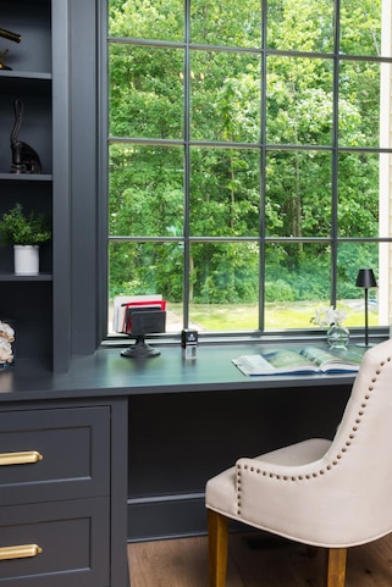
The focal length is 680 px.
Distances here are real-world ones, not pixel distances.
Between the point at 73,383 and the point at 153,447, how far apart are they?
2.38 ft

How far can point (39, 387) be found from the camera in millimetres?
2175

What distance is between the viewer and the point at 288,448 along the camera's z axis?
238 centimetres

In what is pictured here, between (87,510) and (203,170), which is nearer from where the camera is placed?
(87,510)

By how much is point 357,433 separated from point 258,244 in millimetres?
1269

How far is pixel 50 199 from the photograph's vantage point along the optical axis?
2608mm

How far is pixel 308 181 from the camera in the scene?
2.99 meters

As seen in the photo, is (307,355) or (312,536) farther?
(307,355)

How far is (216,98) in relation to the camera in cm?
288

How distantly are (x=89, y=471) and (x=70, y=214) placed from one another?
3.10ft

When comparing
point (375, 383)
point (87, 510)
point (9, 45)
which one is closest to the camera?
point (375, 383)

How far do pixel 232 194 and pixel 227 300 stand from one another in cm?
47

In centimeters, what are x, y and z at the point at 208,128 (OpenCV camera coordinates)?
(5, -71, 289)

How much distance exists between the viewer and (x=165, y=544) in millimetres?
2809

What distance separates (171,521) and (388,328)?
1275 millimetres

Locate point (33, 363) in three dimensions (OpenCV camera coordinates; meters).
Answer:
(-0.59, 0.25, 2.56)

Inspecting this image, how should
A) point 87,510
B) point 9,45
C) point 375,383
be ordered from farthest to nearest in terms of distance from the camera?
point 9,45
point 87,510
point 375,383

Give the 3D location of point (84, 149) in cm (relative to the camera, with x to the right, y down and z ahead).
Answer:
(-44, -57, 270)

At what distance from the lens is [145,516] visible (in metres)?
2.83

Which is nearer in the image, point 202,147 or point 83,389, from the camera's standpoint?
point 83,389

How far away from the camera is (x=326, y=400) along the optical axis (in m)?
2.95

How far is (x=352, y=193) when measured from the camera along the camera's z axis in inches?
119

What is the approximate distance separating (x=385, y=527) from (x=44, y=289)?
58.8 inches
